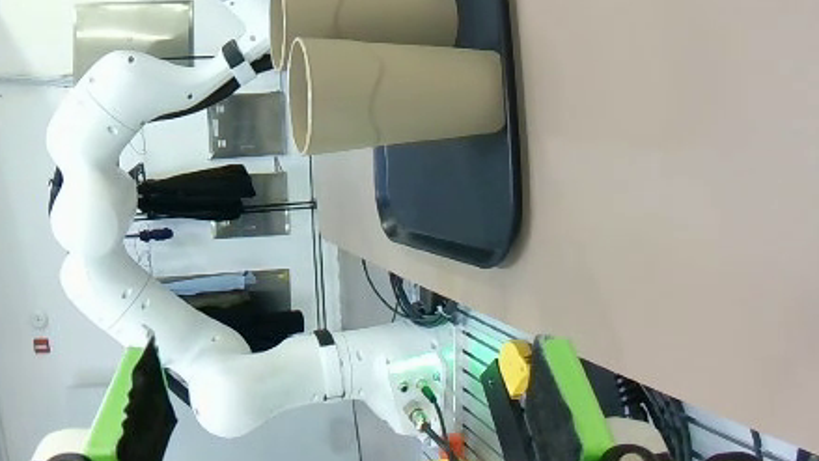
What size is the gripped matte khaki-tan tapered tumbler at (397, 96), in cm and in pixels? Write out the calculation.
Actual span ≈ 16.8 cm
Opposite edges: (288, 96), (502, 96)
Span in pixels = 502 − 288 = 214 px
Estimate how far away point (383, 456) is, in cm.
442.8
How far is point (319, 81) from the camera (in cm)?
44.9
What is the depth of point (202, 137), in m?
4.272
